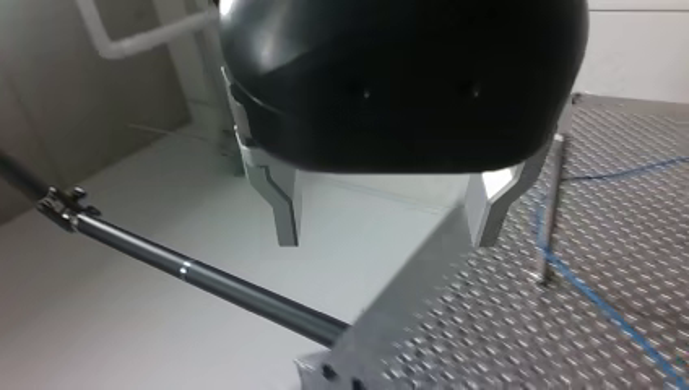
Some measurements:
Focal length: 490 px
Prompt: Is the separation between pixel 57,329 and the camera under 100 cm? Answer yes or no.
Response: No.

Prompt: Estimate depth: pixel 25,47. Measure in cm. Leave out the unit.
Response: 196

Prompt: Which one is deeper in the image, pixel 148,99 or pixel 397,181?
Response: pixel 148,99

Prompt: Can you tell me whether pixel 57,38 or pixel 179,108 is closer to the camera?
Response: pixel 57,38

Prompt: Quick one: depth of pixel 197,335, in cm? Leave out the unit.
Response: 145

